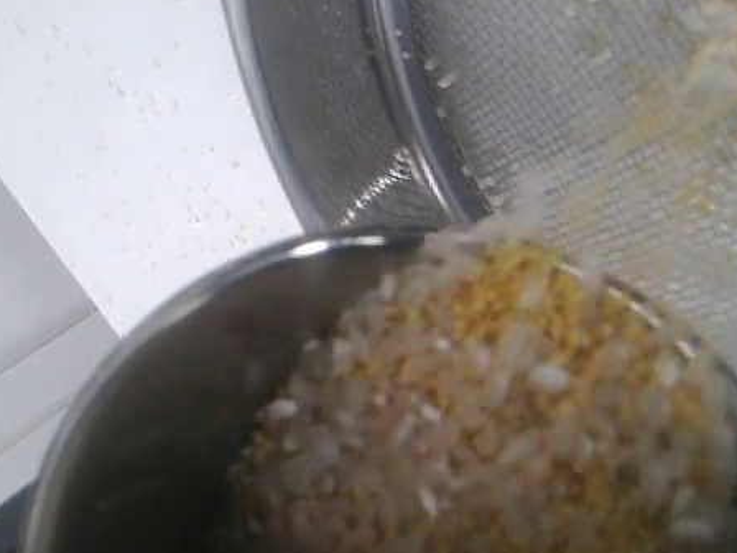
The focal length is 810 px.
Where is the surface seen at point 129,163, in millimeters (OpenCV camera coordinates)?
(-104, -49, 356)

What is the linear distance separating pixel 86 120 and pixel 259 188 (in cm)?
11.2

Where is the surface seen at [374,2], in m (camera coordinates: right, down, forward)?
(0.001, -0.063, 0.187)

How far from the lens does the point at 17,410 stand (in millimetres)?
857

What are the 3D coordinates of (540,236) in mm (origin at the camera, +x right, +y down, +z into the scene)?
(43, -10, 201)

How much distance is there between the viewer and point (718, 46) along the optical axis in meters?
0.14

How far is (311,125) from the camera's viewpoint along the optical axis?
0.602ft

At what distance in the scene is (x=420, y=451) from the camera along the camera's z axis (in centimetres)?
8.6

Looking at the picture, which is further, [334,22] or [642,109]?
[334,22]

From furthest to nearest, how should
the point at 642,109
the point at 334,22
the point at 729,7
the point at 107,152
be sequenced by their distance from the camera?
the point at 107,152 > the point at 334,22 > the point at 642,109 > the point at 729,7

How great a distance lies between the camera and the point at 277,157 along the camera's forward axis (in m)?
0.18

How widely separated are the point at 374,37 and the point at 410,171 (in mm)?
34

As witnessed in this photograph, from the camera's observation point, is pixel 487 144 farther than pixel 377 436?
Yes

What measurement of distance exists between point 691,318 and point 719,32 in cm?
6.8

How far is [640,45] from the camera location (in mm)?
155

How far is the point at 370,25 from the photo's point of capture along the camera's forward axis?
190mm

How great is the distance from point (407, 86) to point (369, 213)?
0.03 m

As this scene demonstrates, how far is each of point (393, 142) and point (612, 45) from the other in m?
0.06

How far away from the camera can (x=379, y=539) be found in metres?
0.08

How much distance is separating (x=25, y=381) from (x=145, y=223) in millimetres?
570

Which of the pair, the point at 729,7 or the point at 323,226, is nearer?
the point at 729,7

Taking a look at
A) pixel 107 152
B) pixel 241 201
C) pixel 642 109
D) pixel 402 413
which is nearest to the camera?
pixel 402 413

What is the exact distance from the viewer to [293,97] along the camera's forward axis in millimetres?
179
